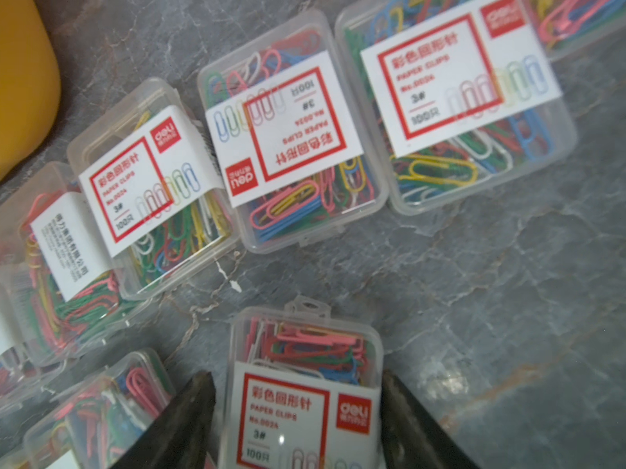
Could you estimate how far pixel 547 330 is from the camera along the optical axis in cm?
10.0

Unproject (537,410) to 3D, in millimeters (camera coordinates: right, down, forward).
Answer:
(79, 58, 100)

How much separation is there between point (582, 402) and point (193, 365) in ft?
0.485

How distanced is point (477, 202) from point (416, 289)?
0.038 meters

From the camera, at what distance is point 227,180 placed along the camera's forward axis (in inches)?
3.54

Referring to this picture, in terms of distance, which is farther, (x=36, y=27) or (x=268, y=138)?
(x=36, y=27)

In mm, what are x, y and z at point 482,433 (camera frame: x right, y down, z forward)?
(62, 68, 101)

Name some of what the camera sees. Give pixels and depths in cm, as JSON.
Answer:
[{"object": "table", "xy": [536, 283], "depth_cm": 10.1}]

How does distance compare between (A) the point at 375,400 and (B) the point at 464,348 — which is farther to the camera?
(B) the point at 464,348

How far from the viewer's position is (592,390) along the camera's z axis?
98 millimetres

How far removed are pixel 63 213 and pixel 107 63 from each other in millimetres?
81

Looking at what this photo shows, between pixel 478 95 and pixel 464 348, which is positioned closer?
pixel 478 95

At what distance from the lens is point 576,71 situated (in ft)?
0.337

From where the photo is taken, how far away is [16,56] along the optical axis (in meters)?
0.101

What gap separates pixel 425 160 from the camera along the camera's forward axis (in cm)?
8.5

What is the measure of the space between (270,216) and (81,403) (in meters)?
0.105

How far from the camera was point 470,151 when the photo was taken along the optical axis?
0.274 ft

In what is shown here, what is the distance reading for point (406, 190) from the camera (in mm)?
87
